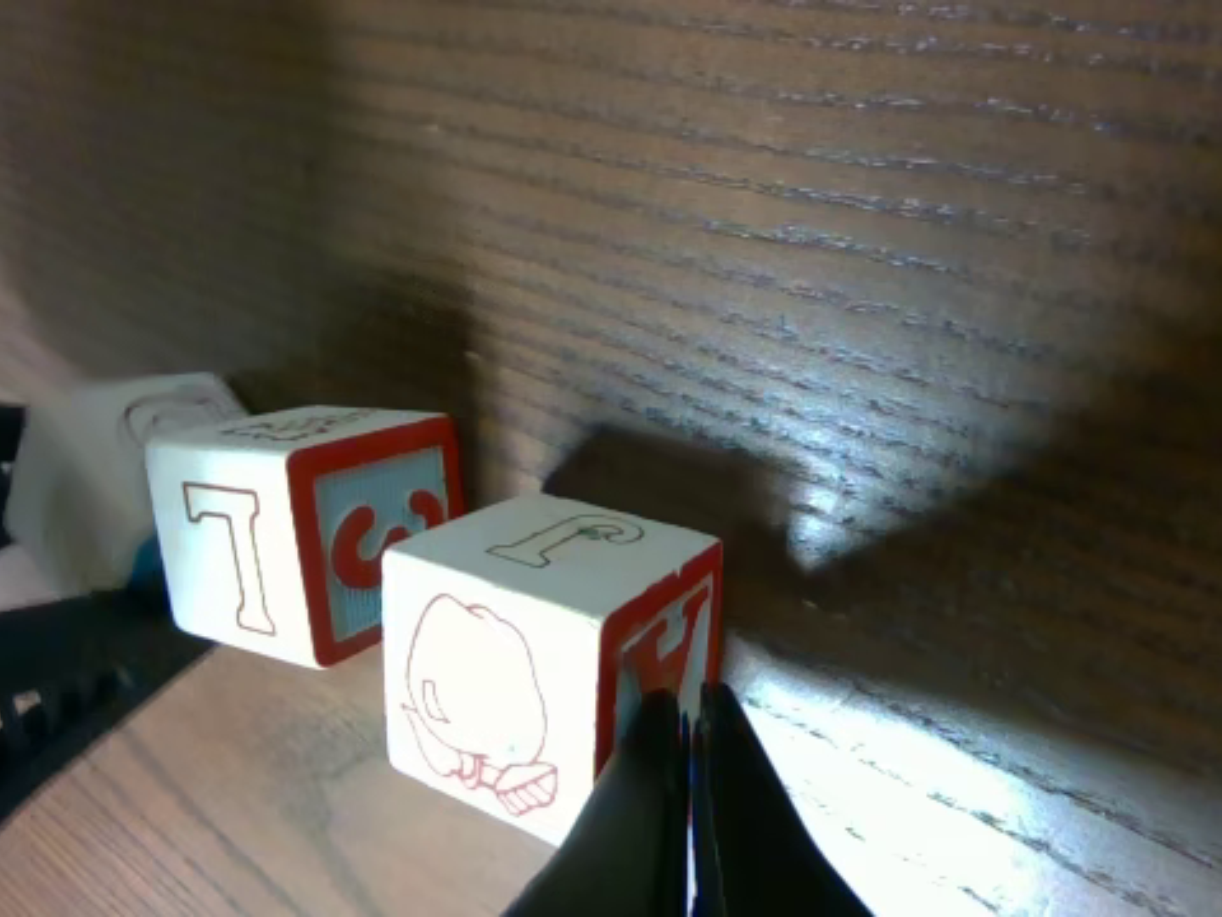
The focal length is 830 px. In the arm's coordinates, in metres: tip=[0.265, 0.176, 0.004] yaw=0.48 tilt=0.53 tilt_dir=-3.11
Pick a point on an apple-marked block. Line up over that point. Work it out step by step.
Apple-marked block: pixel (80, 500)
Where the gripper would land: (737, 690)
Offset right in the picture ≈ -0.096 m
Offset up in the picture ≈ 0.021 m
Picture right, in the arm's axes = (cos(yaw), sin(yaw)) = (cos(0.48), sin(0.48)) = (0.887, 0.462)
Picture up, in the arm's axes = (-sin(yaw), cos(yaw)) = (-0.462, 0.887)
Move = offset right * picture right + offset up * picture up = -0.096 * (0.887, 0.462) + 0.021 * (-0.462, 0.887) = (-0.095, -0.026) m
Goal = tip + move = (0.265, 0.176) + (-0.095, -0.026) = (0.170, 0.150) m
Distance to move = sqrt((-0.095)^2 + (-0.026)^2) = 0.098 m
Lined up already (within 0.02 m)? 0.098 >= 0.02, so no
